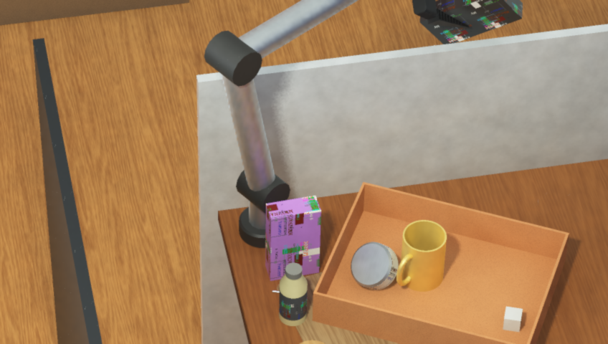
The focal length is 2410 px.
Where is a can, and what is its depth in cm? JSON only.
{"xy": [374, 266], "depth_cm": 442.4}
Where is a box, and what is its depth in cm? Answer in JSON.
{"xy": [292, 236], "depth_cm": 439.8}
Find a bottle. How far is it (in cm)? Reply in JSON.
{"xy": [292, 296], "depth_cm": 433.4}
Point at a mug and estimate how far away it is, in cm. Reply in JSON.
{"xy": [422, 256], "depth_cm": 438.6}
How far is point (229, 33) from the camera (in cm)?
418.0
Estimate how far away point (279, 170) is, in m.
4.766
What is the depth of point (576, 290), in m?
4.466
